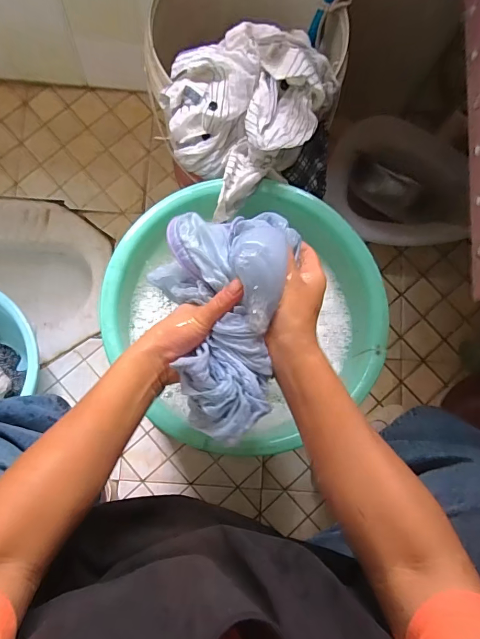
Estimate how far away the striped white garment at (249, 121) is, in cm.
51.8
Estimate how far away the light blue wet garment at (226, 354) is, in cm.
35.8
